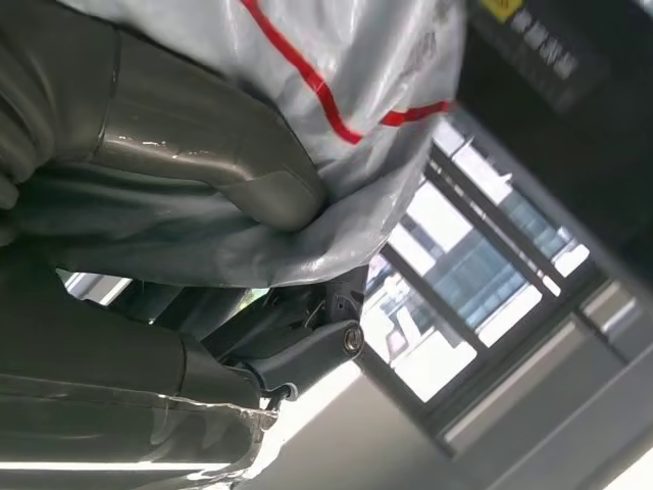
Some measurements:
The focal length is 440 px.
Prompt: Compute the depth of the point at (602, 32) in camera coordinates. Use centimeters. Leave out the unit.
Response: 32.6

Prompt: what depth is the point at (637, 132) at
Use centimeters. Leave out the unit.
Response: 32.7

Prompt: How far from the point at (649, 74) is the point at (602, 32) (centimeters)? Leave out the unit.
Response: 4.6

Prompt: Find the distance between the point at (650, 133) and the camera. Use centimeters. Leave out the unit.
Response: 32.5

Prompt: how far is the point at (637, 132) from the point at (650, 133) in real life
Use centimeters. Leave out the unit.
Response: 0.9

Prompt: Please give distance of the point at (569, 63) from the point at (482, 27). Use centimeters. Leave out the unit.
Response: 7.1

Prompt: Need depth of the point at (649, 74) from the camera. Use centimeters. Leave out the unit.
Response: 32.3

